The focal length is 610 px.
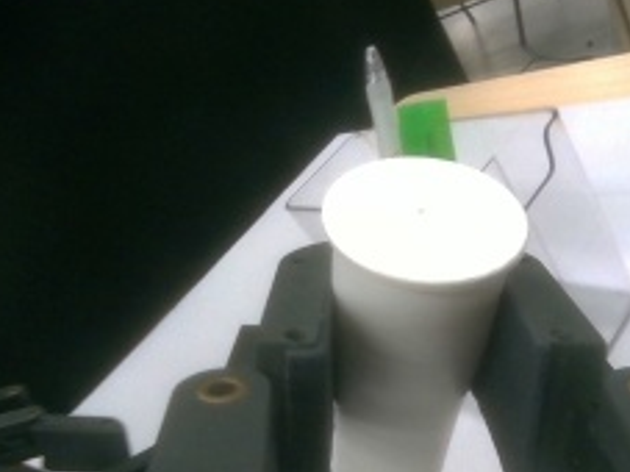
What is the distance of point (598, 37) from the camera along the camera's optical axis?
1905 millimetres

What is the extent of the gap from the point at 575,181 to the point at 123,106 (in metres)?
1.076

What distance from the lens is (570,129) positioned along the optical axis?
394mm

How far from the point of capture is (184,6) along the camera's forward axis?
1.222m

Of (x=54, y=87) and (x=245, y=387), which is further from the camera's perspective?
(x=54, y=87)

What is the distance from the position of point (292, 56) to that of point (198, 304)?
93.6 cm

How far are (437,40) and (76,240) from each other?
3.210 feet

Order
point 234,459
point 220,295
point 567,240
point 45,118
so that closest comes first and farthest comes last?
point 234,459, point 567,240, point 220,295, point 45,118

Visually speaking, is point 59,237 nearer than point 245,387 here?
No

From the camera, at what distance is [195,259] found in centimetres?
126.1

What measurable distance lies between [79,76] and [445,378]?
118.3 cm

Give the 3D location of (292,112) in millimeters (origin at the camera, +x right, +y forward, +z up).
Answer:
(-47, 1355, 274)

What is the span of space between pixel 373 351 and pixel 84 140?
3.795 ft

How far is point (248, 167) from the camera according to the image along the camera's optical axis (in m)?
1.312

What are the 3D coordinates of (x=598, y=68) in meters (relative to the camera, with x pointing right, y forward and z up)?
(0.230, 0.479, 0.137)

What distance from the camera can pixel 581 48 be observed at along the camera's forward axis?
190.6cm

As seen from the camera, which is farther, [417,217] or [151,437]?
[151,437]

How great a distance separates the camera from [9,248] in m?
1.085

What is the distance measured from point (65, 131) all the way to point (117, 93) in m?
0.122

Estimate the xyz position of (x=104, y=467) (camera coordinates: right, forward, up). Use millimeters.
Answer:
(-87, 252, -96)

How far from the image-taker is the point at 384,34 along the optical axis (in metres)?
1.443

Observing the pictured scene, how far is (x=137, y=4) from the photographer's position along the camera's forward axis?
3.880 feet

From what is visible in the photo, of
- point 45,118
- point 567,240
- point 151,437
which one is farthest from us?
point 45,118
